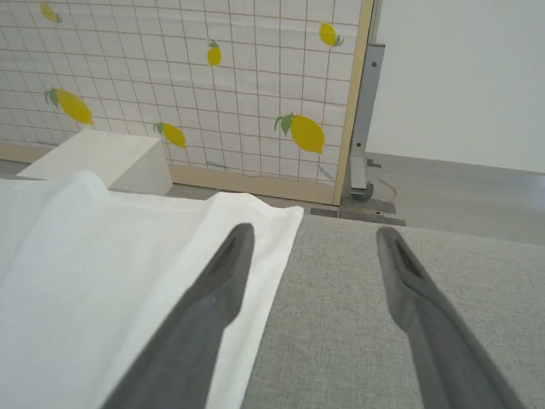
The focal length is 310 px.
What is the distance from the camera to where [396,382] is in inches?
5.96

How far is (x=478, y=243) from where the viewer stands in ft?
0.82

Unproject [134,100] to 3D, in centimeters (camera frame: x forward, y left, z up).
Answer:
(75.9, 32.5, 24.7)

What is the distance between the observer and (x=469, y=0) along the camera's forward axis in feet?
1.99

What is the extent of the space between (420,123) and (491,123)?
180 mm

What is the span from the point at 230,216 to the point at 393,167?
0.80 m

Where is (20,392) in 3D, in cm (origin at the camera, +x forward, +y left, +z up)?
(14.9, 11.8, -8.8)

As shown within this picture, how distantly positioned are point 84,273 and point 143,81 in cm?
63.2

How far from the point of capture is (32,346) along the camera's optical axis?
6.60 inches

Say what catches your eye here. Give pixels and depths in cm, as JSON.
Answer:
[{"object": "rigid white box", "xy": [103, 160], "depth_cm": 74.2}, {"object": "lemon-patterned panel", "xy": [152, 74], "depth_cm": 70.8}]

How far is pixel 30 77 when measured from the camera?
786mm

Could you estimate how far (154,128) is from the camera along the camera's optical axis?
2.617ft

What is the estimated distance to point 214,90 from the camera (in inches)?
27.42

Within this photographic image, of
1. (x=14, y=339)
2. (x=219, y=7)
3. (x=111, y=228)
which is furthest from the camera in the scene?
(x=219, y=7)

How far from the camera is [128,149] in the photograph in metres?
0.78

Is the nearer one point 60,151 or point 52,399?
point 52,399

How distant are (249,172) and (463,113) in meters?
0.58

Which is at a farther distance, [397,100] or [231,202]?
[397,100]
